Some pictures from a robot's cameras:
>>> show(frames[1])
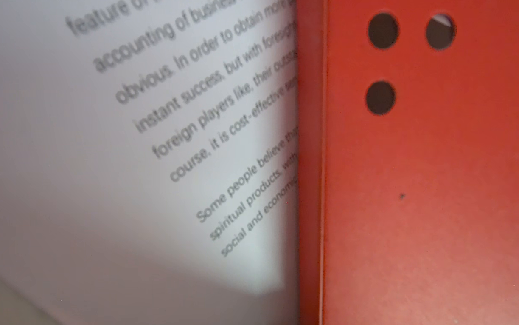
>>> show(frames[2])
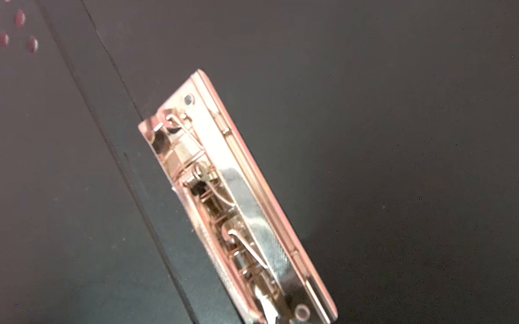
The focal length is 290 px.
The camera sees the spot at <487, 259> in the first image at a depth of 3 in.
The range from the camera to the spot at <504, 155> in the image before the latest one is 3 in.
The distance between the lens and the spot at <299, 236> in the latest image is 4 in.
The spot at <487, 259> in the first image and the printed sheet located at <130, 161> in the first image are 4 in apart.
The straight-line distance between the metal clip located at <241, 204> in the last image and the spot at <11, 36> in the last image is 6 in.
